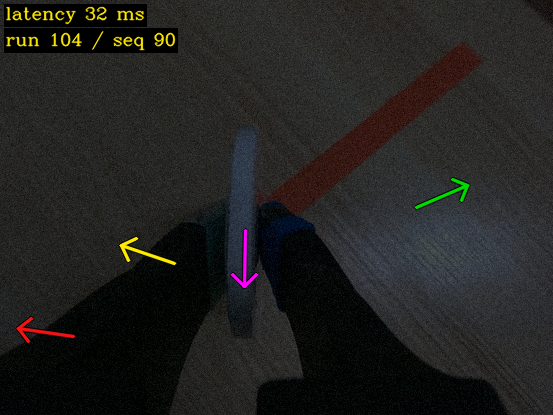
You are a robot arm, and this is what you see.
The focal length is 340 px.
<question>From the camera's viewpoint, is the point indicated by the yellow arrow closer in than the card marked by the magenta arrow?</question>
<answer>no</answer>
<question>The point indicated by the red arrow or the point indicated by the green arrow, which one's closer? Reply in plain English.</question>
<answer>The point indicated by the red arrow is nearer.</answer>
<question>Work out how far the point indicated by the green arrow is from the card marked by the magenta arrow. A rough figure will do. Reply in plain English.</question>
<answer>roughly 18 cm</answer>
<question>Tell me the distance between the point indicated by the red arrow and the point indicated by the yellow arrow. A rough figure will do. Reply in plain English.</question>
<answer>The distance is about 7 cm.</answer>
